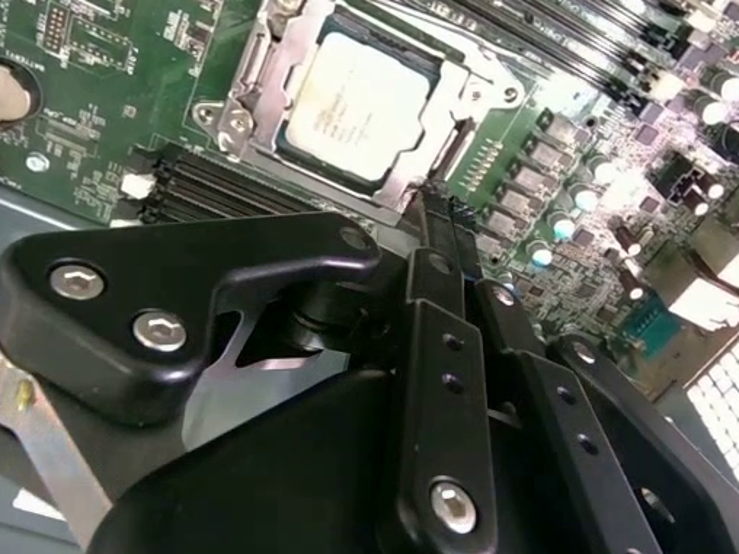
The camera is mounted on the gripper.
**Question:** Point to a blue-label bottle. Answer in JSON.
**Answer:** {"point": null}

